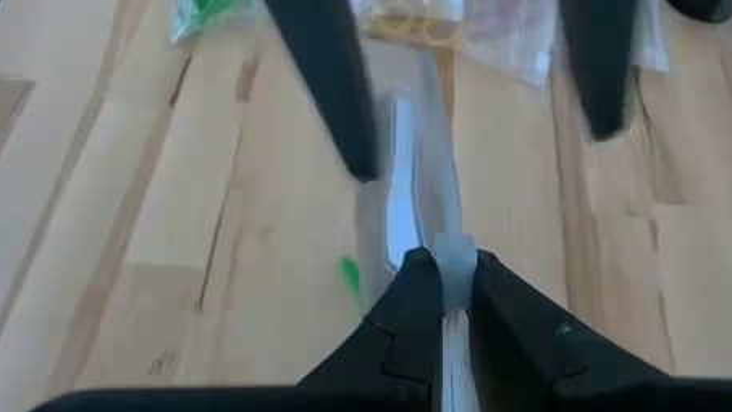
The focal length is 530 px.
Relative to the camera, the spot at pixel column 356, row 57 sits at a depth of 8.8 centimetres.
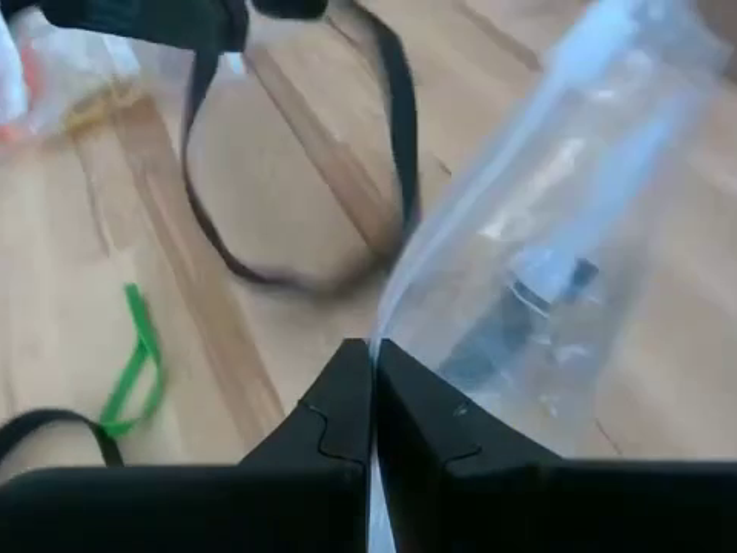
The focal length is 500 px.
Relative to the camera, the spot at pixel column 86, row 97 sits at a depth of 33.0 centimetres.
